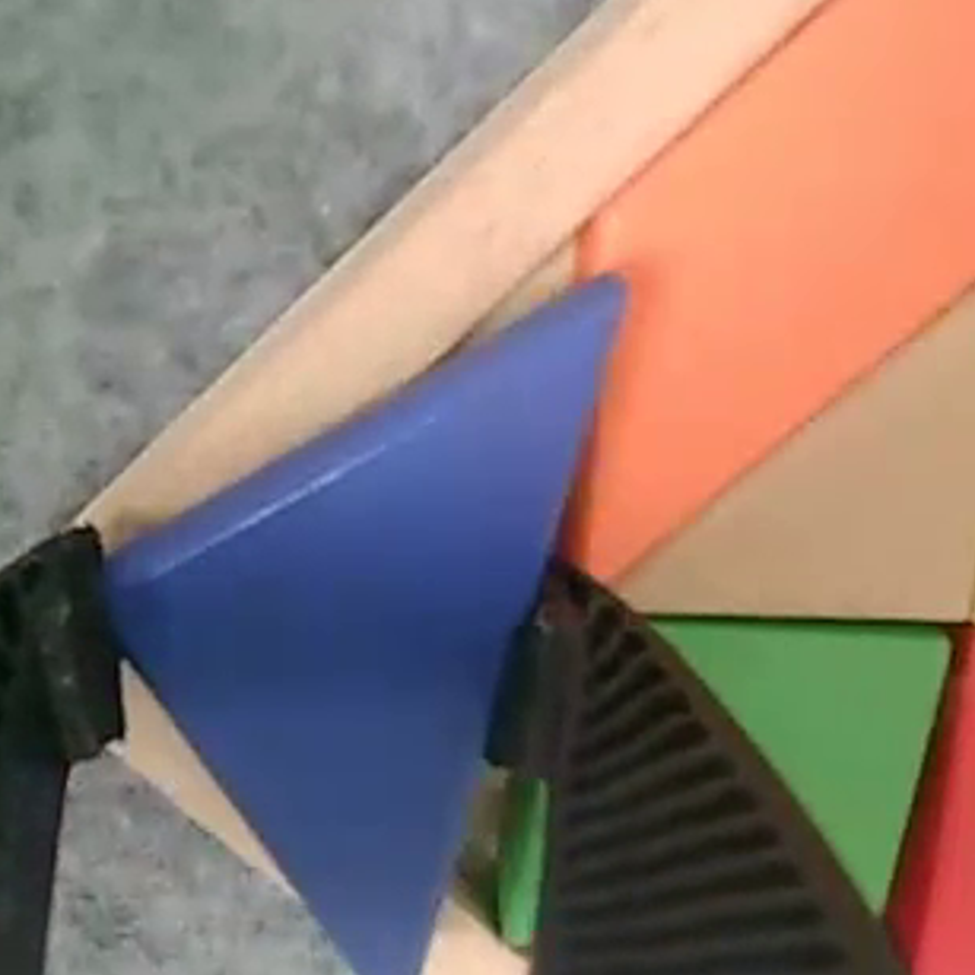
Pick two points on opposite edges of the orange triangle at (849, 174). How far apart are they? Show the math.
Physical size ≈ 2.5 cm
Edge pixels: (755, 71), (958, 293)
Apparent size = √((958 − 755)² + (293 − 71)²) = 301 px
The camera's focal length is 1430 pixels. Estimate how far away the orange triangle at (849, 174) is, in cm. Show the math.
Distance from the camera = focal length × physical size ÷ apparent size = 1430 × 2.5 ÷ 301 = 11.9 cm
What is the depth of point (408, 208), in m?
0.12
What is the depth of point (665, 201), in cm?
11.3
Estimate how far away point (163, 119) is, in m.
0.12
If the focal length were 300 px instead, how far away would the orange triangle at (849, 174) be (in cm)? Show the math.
Distance from the camera = focal length × physical size ÷ apparent size = 300 × 2.5 ÷ 301 = 2.5 cm
